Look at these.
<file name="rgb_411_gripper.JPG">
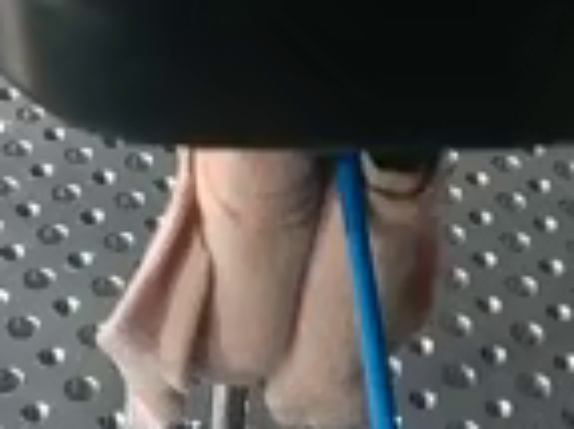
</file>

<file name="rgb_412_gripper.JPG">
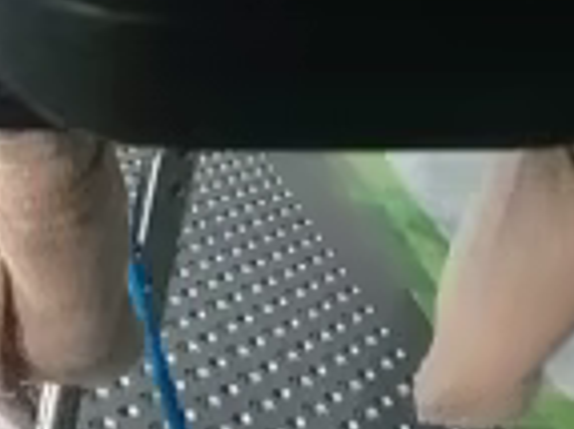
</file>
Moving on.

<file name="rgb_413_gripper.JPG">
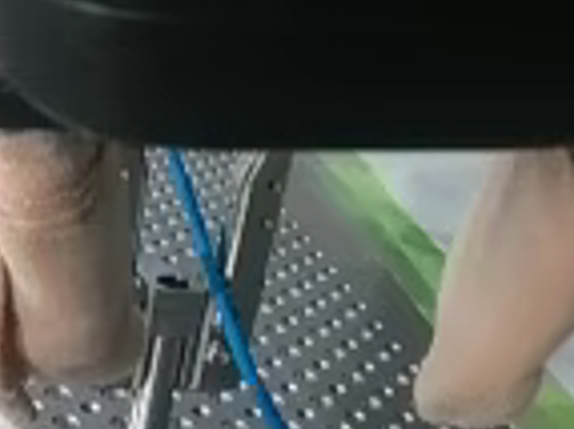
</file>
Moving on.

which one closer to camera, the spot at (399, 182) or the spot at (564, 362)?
the spot at (564, 362)
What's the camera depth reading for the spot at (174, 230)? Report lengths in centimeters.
59.6 centimetres
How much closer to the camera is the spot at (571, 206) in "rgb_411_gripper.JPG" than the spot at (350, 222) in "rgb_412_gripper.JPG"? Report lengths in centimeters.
23.6 centimetres
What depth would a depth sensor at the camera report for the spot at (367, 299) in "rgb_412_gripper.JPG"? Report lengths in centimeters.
54.4 centimetres
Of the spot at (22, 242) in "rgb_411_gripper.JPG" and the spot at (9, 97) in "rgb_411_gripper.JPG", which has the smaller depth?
the spot at (22, 242) in "rgb_411_gripper.JPG"
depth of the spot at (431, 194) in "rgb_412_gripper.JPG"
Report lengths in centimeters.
71.5 centimetres
